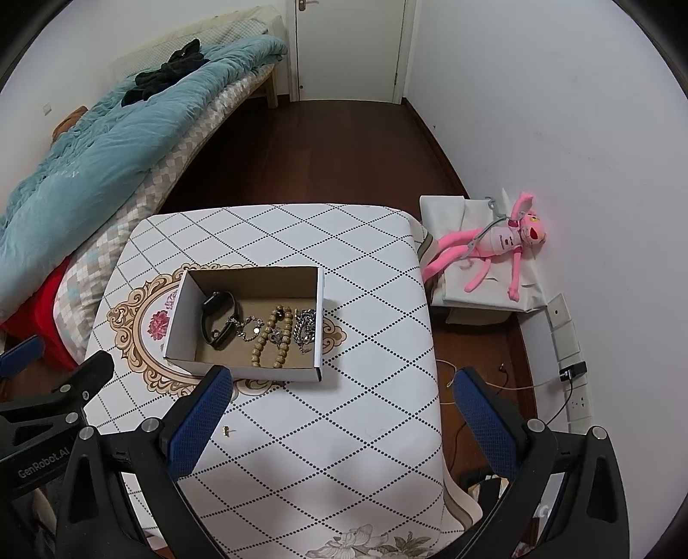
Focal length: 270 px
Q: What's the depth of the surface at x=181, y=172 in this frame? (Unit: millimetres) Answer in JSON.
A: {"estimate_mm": 620}
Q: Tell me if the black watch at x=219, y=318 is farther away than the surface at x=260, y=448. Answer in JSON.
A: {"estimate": true}
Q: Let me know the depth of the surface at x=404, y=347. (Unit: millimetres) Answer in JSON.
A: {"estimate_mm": 329}
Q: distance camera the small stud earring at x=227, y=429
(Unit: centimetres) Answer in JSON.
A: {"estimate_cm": 26.6}
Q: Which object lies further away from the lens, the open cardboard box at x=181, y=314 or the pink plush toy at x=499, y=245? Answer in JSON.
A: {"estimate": "pink plush toy"}
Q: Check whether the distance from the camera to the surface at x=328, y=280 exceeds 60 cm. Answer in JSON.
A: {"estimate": false}
